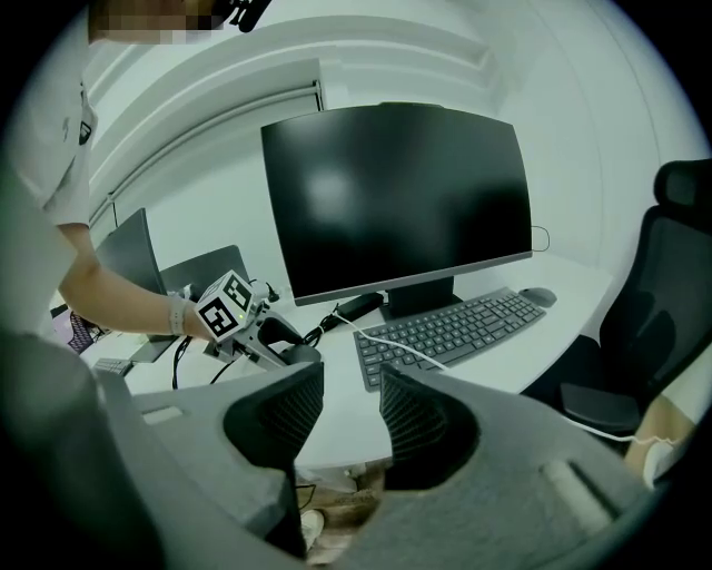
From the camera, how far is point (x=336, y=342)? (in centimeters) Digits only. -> 35.8
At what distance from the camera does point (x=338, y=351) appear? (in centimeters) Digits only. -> 33.1
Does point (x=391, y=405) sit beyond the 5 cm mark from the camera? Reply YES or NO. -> YES.
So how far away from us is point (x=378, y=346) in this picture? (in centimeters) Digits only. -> 28.7
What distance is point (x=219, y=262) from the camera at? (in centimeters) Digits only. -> 57.8
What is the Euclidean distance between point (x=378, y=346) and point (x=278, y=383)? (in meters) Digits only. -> 0.243
